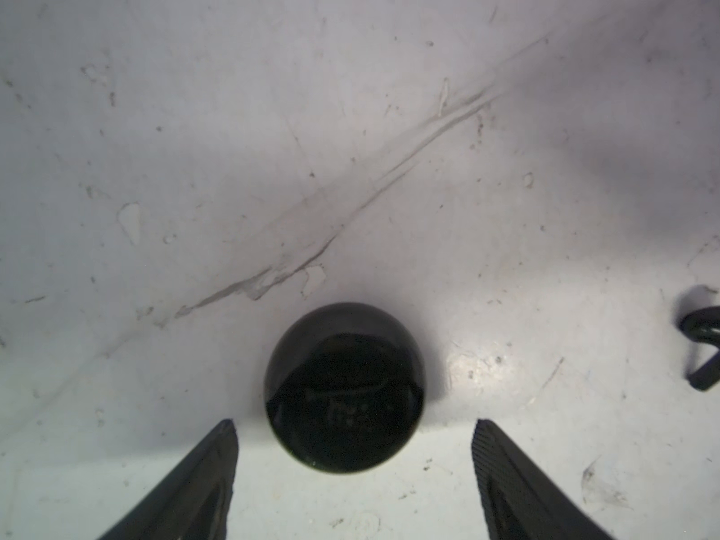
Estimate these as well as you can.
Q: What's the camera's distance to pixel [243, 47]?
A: Looks like 8.4 centimeters.
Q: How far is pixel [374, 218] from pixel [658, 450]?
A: Around 14.8 centimeters.
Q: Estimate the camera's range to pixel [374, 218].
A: Roughly 9.7 centimeters from the viewpoint.
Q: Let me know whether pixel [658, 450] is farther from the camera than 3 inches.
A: yes
